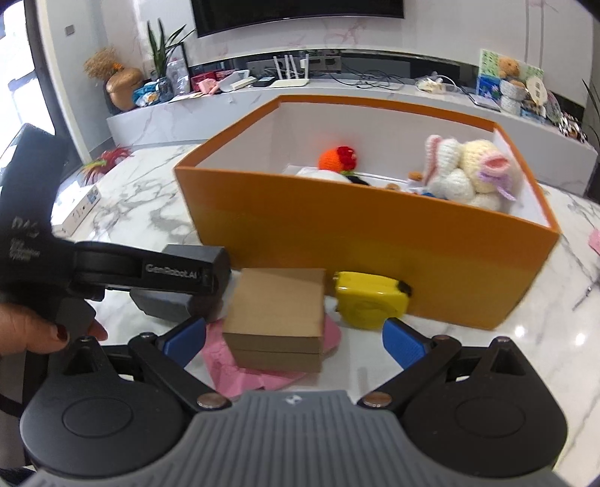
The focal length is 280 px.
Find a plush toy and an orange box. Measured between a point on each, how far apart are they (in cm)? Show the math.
Plush toy: at (340, 159), depth ≈ 34.8 cm
Orange box: at (469, 262), depth ≈ 16.2 cm
Difference across the image ≈ 14.0 cm
Depth difference = 34.8 − 16.2 = 18.6 cm
Total distance = √(difference across the image² + depth difference²) = √(14.0² + 18.6²) = 23.3 cm
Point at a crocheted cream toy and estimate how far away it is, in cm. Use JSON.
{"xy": [471, 173], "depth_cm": 21.4}
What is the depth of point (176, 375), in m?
0.066
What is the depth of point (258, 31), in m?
1.268
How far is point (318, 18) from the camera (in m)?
1.122
